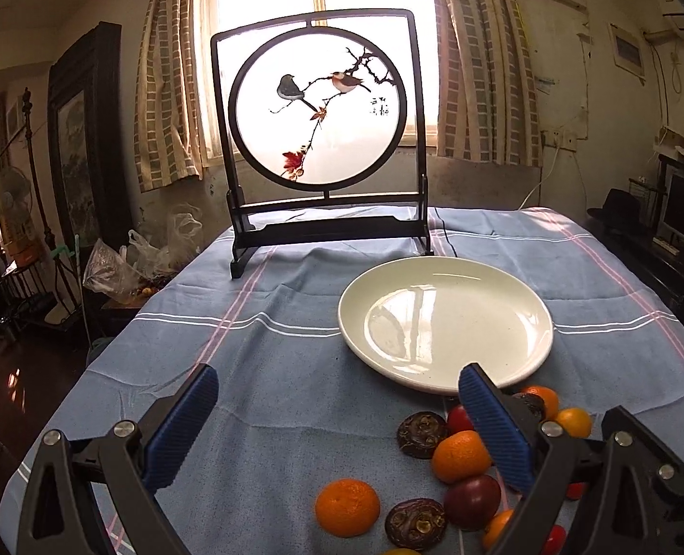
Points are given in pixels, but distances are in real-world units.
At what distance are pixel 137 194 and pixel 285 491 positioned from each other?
1.632 m

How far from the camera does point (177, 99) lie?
926 millimetres

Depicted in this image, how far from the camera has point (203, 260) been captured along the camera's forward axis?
0.550 meters

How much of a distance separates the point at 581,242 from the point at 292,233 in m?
0.627

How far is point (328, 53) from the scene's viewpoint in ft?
1.279

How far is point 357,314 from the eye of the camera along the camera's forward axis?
351mm

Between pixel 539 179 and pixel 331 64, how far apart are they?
1076 millimetres

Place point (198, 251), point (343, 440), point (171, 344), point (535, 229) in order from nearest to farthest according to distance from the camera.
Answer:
point (343, 440), point (171, 344), point (535, 229), point (198, 251)

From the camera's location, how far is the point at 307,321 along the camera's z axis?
0.378 metres

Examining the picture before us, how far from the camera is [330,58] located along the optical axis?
1.293 feet

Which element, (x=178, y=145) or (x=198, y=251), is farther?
(x=198, y=251)

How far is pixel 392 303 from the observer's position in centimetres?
37.9

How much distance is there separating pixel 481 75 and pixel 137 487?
1163 mm

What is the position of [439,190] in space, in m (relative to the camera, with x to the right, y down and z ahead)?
(0.404, -0.365, 1.152)

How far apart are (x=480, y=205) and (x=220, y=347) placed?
1170 mm

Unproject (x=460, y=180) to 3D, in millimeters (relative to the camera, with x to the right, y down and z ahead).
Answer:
(491, -405, 1117)

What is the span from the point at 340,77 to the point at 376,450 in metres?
0.515

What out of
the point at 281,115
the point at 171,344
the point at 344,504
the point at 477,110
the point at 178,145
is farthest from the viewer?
the point at 178,145

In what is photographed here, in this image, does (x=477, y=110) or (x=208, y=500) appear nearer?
(x=208, y=500)

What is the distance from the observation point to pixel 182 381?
28.6 cm

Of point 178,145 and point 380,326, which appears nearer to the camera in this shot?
point 380,326

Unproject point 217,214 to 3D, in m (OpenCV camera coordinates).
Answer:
(-0.588, -0.303, 1.294)

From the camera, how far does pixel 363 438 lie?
0.224 metres
